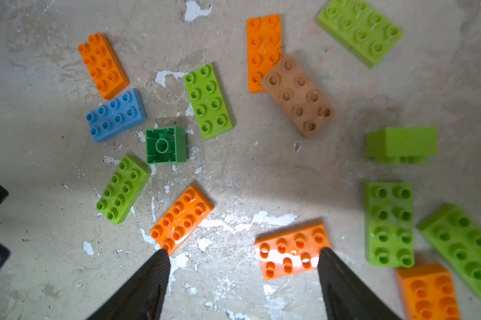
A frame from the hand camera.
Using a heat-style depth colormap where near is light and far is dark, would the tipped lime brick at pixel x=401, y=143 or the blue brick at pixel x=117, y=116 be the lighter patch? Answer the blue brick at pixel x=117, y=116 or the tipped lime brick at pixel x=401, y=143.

the tipped lime brick

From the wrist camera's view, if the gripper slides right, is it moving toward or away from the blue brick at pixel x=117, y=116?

away from

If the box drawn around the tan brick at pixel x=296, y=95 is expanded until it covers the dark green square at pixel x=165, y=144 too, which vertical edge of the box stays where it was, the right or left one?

right

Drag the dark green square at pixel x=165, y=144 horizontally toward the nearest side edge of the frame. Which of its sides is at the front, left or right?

left

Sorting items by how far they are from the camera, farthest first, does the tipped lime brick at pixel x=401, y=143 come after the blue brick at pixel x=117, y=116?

yes

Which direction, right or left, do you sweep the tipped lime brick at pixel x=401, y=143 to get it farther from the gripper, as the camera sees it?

right

